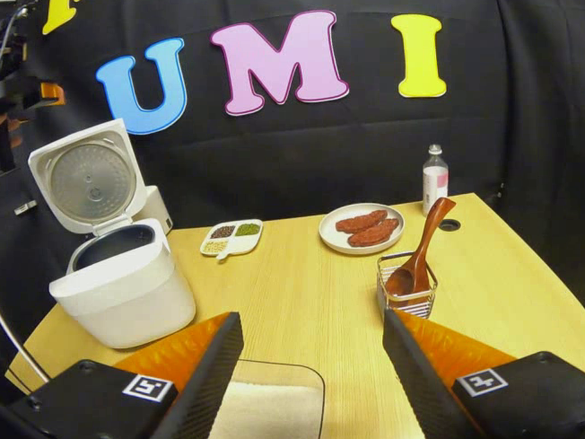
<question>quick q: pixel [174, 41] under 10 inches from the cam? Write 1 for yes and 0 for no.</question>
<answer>0</answer>
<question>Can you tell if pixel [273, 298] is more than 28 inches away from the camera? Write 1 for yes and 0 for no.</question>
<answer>0</answer>
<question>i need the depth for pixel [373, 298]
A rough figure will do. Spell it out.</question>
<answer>Nineteen inches.</answer>
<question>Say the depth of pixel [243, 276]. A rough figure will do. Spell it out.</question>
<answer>Twenty-four inches.</answer>
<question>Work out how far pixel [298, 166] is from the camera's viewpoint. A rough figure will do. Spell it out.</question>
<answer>Thirty-three inches.</answer>
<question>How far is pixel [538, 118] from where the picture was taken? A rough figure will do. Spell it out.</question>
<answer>Twenty-four inches.</answer>
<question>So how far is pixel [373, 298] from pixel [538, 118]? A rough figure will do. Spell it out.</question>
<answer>Thirty-four inches.</answer>
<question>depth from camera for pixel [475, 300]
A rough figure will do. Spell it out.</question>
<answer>Sixteen inches.</answer>
